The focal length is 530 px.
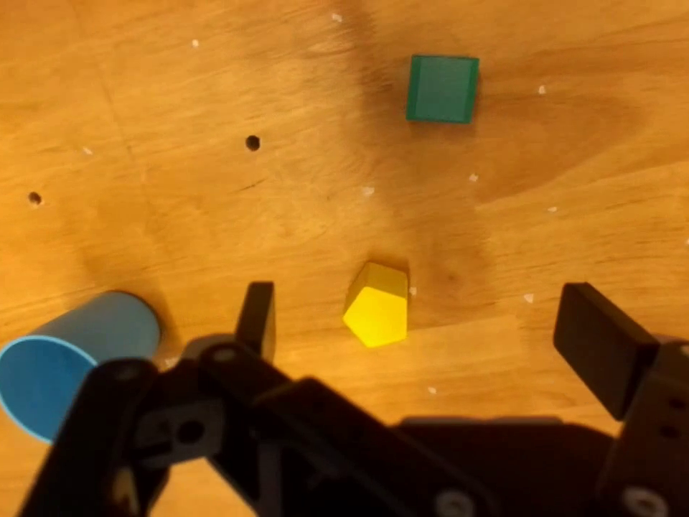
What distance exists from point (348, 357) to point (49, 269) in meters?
0.226

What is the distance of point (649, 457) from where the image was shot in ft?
0.254

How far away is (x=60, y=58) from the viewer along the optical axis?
32.2 cm

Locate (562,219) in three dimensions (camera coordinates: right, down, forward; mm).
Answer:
(131, -24, 323)

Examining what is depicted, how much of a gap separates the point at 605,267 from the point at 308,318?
0.632ft

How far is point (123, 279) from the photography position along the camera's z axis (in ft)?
1.219

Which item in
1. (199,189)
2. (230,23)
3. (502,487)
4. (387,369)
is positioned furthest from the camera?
(387,369)

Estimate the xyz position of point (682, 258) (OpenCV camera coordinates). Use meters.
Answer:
(0.203, 0.000, 0.323)

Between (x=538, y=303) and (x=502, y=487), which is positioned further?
(x=538, y=303)

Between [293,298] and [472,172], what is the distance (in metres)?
0.143

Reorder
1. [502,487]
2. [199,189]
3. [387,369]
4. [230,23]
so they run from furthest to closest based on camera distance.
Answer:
[387,369] > [199,189] > [230,23] > [502,487]

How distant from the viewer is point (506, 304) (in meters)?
0.346

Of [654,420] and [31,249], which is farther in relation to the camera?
[31,249]

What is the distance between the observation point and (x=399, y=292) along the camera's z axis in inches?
12.25

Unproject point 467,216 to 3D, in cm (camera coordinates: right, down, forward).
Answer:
(7.6, -2.6, 32.9)

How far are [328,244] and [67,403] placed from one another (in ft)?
0.682

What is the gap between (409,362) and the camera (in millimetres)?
369

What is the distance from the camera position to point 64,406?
1.144ft

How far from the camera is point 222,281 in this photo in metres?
0.363

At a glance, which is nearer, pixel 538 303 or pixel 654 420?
pixel 654 420

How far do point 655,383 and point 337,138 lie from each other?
249 millimetres

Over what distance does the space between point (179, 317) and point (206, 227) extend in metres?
0.073

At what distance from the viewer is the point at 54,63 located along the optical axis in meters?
0.323
